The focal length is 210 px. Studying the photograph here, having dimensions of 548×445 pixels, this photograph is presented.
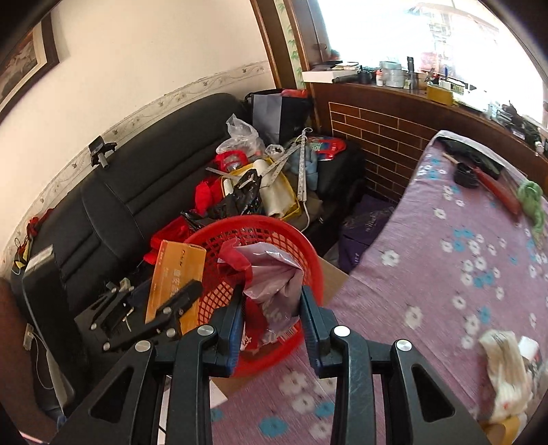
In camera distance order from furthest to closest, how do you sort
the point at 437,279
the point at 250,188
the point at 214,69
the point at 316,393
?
the point at 214,69
the point at 250,188
the point at 437,279
the point at 316,393

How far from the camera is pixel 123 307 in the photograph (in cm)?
16.6

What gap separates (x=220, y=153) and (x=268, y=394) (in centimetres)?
93.2

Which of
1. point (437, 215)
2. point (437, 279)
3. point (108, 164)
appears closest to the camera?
point (437, 279)

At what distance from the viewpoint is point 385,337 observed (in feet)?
0.578

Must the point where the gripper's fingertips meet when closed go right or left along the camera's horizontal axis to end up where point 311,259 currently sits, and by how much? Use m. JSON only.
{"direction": "right", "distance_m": 0.044}

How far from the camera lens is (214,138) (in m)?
0.960

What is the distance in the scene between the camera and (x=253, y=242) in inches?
11.83

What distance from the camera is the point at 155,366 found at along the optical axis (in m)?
0.060

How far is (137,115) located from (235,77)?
656 mm

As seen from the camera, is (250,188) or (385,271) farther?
(250,188)

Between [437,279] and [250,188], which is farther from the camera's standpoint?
[250,188]

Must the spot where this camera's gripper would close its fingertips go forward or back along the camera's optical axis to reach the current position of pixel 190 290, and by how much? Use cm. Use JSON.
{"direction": "forward", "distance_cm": 4.7}

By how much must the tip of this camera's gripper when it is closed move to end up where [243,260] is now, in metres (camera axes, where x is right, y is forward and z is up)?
(-0.014, -0.026, 0.025)

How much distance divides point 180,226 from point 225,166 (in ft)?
1.088

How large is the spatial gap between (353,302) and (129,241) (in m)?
0.948

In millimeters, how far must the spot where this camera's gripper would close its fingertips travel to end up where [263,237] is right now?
165

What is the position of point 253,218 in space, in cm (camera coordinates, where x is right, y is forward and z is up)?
(-2.2, 28.1, 2.4)

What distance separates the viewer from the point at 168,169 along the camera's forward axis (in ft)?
2.893

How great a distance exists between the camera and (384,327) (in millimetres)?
183

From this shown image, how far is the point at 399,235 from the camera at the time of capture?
9.91 inches

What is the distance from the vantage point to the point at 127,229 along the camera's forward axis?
803 millimetres

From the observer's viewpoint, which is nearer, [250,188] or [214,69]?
[250,188]

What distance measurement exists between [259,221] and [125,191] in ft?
2.776

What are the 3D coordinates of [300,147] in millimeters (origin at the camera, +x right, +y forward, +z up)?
(142, 901, 412)

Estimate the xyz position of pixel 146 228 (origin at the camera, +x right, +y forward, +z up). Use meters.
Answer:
(-0.567, 0.847, 0.037)

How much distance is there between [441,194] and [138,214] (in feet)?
3.510
